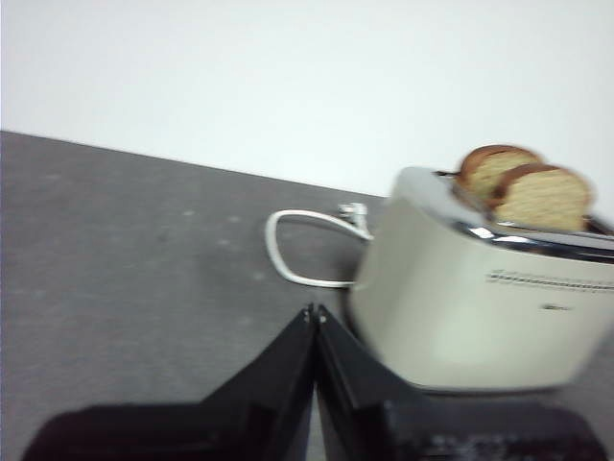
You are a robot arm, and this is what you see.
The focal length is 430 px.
How much reach is still needed along the approach axis to get level with the bread at column 541, row 197? Give it in mm. Roughly is fine. Digits only.
253
The bread at column 541, row 197, left or right of the fingertips, and how much? Give it in mm. Roughly is fine.
198 to the right
